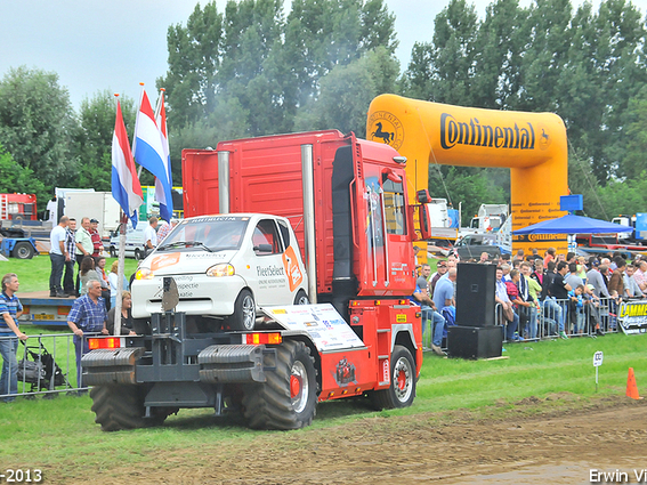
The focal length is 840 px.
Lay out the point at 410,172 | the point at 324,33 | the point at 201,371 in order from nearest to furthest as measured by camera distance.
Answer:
the point at 201,371, the point at 410,172, the point at 324,33

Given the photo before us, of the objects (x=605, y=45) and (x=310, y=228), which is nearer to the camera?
(x=310, y=228)

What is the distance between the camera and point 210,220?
9.93 metres

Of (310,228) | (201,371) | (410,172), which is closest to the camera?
(201,371)

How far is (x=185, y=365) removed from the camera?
358 inches

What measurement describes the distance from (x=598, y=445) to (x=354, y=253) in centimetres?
395

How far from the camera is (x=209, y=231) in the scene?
9762mm

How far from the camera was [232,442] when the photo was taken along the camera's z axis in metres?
8.56

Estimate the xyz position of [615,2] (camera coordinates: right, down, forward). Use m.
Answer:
(26.48, -21.72, 76.18)

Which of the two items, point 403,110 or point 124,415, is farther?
point 403,110

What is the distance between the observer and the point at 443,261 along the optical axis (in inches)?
713

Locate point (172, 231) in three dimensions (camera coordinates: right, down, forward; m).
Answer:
(-1.79, -0.14, 9.96)

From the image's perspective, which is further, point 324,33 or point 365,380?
point 324,33

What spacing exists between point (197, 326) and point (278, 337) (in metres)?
0.94

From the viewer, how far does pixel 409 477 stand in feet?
22.3

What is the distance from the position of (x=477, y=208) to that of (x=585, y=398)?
53584 millimetres

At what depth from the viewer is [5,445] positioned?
8339mm

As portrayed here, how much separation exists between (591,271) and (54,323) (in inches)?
542

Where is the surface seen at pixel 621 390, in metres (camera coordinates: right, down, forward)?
(4.46, 2.22, 12.58)

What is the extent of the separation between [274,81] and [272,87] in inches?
19.1

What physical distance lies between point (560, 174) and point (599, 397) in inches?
615

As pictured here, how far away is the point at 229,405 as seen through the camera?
1005cm

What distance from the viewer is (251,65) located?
66827 millimetres
